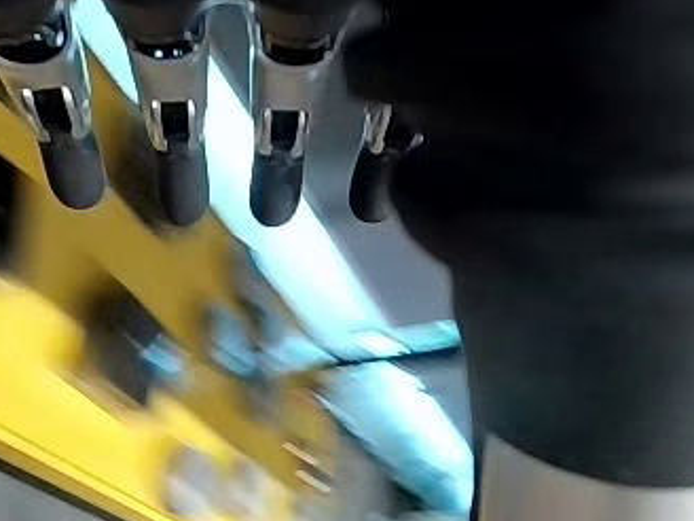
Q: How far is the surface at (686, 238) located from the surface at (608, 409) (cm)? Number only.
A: 2.7
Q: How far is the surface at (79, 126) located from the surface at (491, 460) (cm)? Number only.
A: 11.1
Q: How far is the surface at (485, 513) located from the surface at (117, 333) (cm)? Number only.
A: 49.7
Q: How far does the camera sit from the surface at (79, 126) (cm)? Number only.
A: 14.3
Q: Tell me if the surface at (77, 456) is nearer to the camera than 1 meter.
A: Yep.
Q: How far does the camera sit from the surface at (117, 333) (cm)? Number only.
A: 55.8
